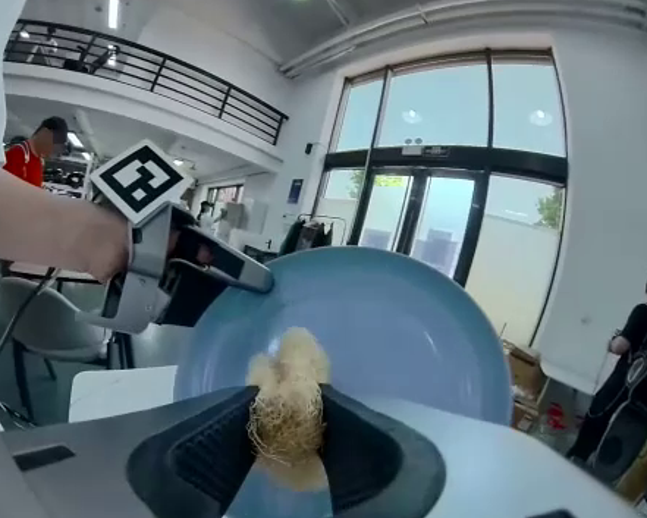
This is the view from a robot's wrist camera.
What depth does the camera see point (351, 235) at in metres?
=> 3.41 metres
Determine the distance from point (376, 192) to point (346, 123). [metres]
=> 1.62 metres
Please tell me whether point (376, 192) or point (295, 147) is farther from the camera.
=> point (295, 147)
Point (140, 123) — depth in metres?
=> 2.77 metres
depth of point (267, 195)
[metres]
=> 4.55 metres
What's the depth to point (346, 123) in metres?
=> 3.84 metres
